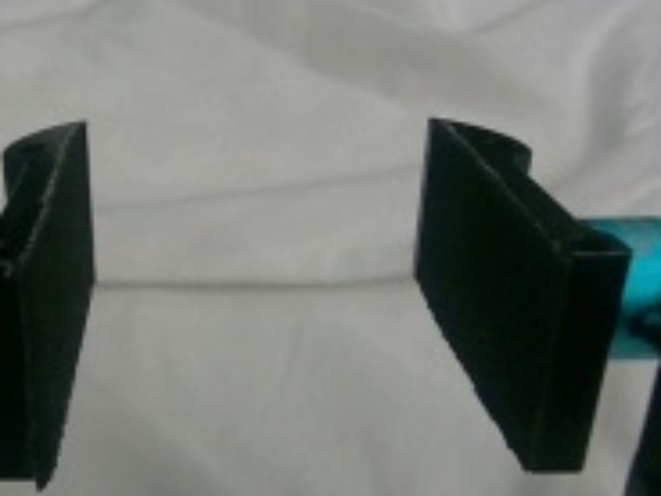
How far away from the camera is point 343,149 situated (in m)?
0.22

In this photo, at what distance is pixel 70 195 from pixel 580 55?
204 mm

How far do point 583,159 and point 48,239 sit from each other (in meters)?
0.18

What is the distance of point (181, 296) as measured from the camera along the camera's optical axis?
17.8cm

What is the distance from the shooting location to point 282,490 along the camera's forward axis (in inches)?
6.12

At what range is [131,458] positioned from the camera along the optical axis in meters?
0.15

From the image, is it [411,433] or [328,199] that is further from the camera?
[328,199]

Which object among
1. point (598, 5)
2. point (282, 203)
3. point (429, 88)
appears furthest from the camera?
point (598, 5)

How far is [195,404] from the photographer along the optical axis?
0.533ft

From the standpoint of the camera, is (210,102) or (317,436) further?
(210,102)

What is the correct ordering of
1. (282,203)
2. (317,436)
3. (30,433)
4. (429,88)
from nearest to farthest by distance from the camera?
(30,433)
(317,436)
(282,203)
(429,88)

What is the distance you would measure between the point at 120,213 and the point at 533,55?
140 millimetres

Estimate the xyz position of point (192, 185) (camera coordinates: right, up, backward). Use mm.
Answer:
(-36, 16, -201)

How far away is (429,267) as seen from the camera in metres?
0.12

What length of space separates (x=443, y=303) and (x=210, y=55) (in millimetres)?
150

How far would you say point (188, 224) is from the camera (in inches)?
7.57

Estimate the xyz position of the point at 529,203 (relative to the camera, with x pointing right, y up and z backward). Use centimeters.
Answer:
(2.1, 0.5, -9.1)

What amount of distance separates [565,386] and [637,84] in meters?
0.19

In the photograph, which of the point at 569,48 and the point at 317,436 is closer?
the point at 317,436

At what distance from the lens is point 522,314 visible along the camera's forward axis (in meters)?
0.09

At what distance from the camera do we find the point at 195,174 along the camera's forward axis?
0.20 metres

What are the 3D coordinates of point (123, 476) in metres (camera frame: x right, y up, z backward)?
(-0.040, -0.044, -0.149)
